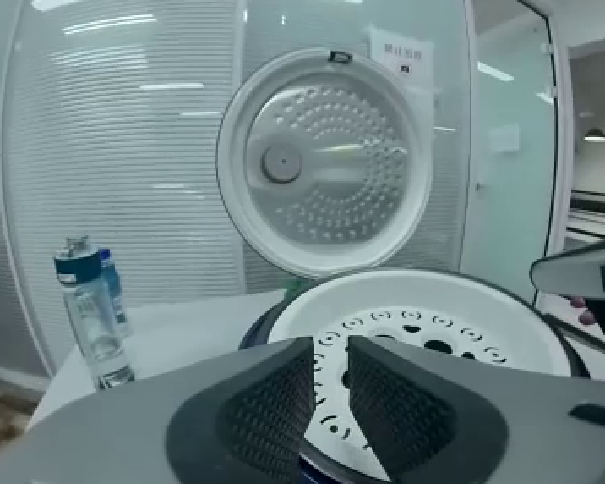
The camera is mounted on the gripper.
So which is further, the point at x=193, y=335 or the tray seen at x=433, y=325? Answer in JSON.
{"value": "point at x=193, y=335"}
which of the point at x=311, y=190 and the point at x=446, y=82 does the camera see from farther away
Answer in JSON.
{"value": "point at x=446, y=82"}
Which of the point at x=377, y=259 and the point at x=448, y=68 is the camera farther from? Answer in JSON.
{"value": "point at x=448, y=68"}
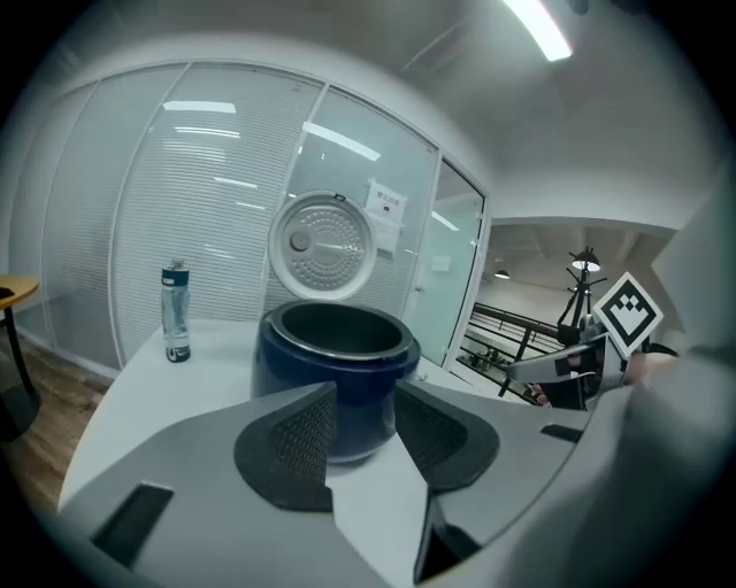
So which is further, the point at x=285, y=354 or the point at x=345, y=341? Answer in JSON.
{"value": "point at x=345, y=341"}
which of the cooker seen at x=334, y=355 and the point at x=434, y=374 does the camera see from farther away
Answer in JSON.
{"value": "point at x=434, y=374"}
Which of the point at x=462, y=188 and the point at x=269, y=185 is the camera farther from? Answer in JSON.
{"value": "point at x=462, y=188"}
